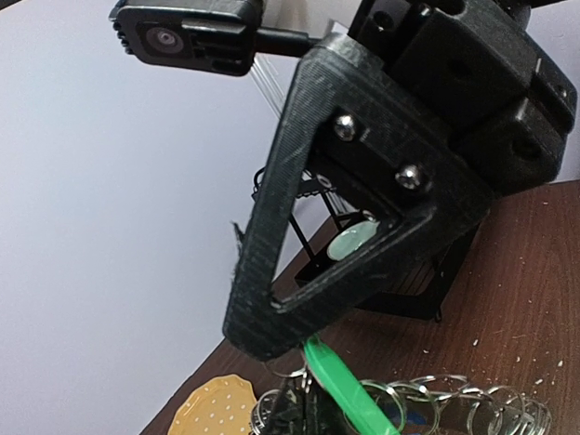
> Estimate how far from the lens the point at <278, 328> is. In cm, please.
It's 7.6 centimetres away.
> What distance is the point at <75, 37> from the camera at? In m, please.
The depth is 0.512 metres.
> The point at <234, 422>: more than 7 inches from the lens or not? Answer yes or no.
yes
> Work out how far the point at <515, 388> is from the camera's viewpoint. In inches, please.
9.5 inches from the camera.
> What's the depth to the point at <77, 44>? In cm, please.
51.6 centimetres.
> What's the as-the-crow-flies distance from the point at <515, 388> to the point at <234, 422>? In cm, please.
Just about 39.8 centimetres.
